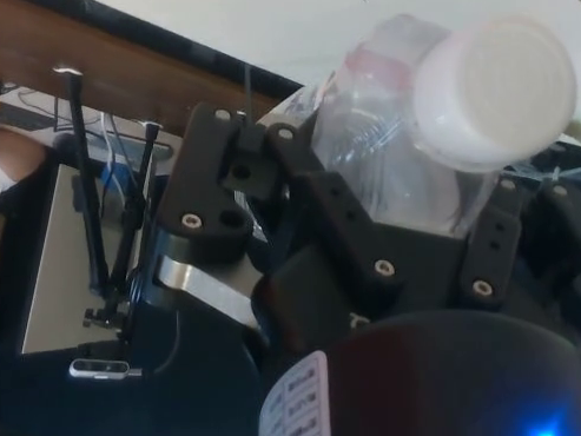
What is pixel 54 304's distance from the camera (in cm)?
140.3

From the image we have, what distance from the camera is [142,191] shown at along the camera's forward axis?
1239mm

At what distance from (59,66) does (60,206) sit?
0.40m

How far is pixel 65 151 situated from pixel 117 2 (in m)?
1.18

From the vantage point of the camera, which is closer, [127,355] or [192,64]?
[192,64]

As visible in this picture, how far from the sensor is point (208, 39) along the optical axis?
28.76 inches

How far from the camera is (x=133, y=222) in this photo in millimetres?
1198

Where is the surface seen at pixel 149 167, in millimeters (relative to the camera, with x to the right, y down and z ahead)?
(-258, -92, 1306)

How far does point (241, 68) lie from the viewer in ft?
3.26

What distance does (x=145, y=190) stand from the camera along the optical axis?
1.33 m

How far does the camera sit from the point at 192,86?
3.376ft

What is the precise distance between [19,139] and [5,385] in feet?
6.40

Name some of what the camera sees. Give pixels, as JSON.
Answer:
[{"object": "bottle", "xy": [402, 141]}]

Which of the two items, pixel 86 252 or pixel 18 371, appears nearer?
pixel 86 252

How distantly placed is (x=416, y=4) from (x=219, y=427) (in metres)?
1.89

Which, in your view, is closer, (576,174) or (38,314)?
(576,174)

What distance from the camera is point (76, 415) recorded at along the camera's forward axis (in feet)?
9.30

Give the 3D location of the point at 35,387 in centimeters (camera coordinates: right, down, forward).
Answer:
(-109.7, 72.9, 310.9)
